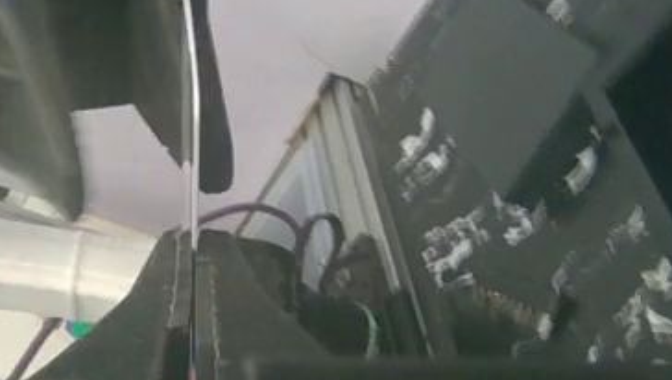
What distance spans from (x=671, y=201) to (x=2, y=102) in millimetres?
250

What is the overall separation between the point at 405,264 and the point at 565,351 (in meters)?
0.178

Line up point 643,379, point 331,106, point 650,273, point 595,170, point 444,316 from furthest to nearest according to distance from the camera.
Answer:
point 331,106 → point 444,316 → point 595,170 → point 650,273 → point 643,379

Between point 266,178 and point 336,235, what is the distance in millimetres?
219

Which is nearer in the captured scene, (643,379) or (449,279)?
(643,379)

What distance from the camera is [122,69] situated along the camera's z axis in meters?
0.226

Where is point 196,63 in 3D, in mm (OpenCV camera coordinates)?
(-30, -27, 169)

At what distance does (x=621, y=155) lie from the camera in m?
0.346

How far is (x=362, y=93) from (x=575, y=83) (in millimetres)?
319

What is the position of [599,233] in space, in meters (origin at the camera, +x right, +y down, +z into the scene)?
(0.138, 0.022, 0.458)

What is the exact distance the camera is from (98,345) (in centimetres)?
8.6

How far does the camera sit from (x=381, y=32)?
0.801 meters

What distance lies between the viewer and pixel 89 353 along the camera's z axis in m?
0.084

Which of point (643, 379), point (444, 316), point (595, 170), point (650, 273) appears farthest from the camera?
point (444, 316)

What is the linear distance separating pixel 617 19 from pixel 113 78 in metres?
0.361

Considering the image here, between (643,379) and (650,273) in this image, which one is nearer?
(643,379)

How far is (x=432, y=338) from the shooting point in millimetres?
554

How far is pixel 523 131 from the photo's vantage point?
49.8 cm

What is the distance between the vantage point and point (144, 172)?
86.6cm

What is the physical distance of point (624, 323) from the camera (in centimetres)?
42.3

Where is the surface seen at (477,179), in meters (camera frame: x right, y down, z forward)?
(0.093, -0.008, 0.566)

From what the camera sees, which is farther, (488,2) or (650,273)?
(488,2)

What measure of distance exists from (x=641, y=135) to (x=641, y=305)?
0.341 feet
